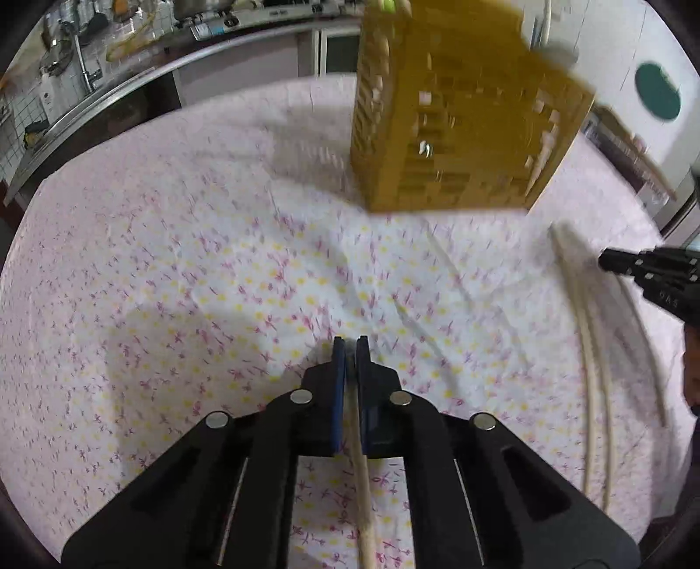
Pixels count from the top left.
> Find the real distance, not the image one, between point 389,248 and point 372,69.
10.8 centimeters
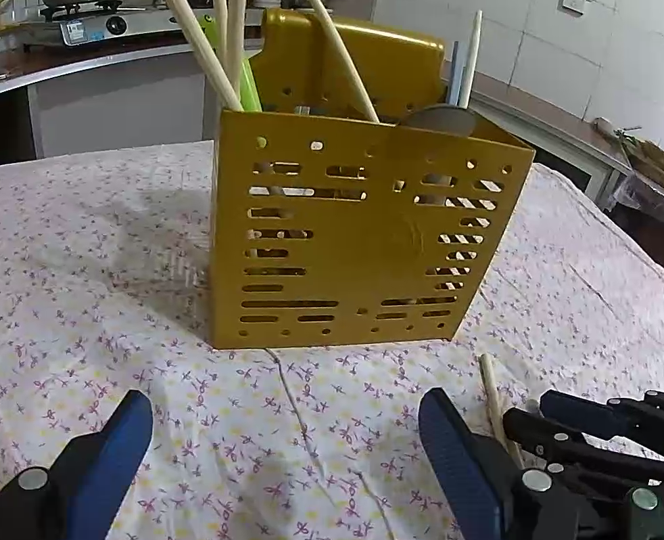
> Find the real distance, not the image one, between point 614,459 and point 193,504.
17.6 centimeters
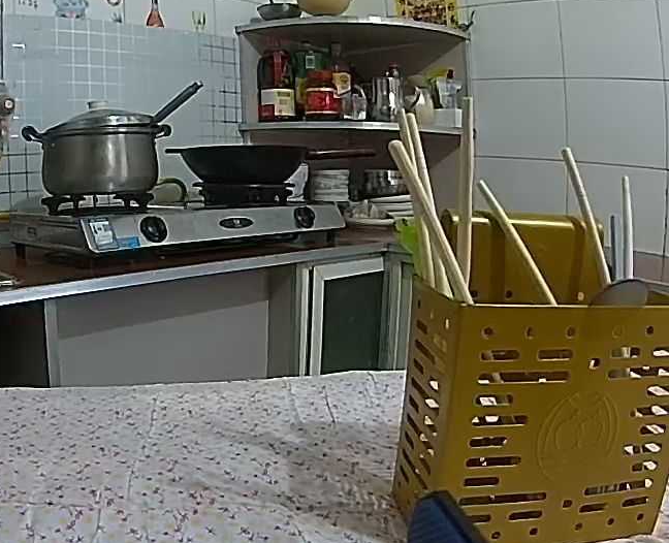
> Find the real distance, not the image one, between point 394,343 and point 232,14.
112.3 centimeters
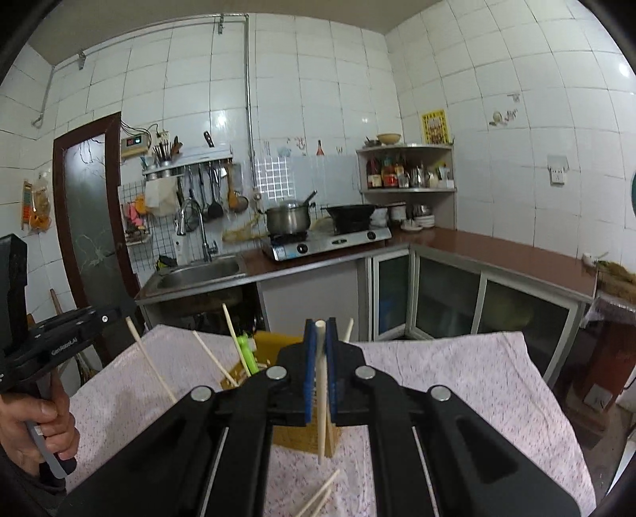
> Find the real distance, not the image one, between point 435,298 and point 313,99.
161.0 centimeters
